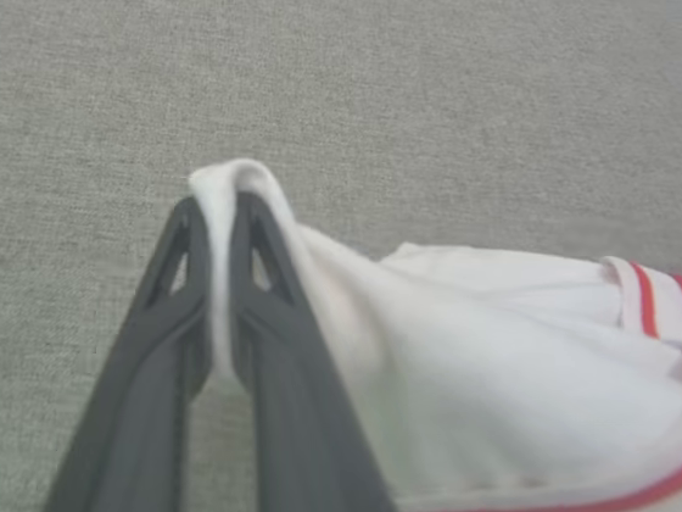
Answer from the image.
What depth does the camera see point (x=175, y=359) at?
About 72 mm.
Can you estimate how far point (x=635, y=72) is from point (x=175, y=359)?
About 288 mm.
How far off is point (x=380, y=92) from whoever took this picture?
About 235 mm.
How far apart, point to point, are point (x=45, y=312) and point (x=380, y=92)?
About 149 mm.
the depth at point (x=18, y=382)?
About 144 mm.
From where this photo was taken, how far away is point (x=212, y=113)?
About 205 mm.
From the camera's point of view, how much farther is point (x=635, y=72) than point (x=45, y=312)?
About 138 mm.
